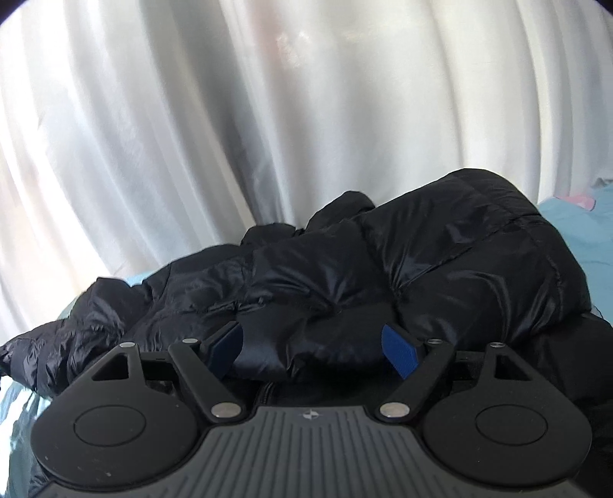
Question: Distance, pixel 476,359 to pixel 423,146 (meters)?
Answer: 0.445 meters

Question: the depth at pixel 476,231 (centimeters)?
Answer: 21.3 centimeters

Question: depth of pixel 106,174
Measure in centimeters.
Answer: 47.0 centimeters

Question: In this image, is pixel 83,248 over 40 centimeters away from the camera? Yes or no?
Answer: Yes

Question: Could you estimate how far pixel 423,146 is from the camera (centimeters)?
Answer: 43.4 centimeters

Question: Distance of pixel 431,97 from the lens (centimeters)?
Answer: 38.1 centimeters

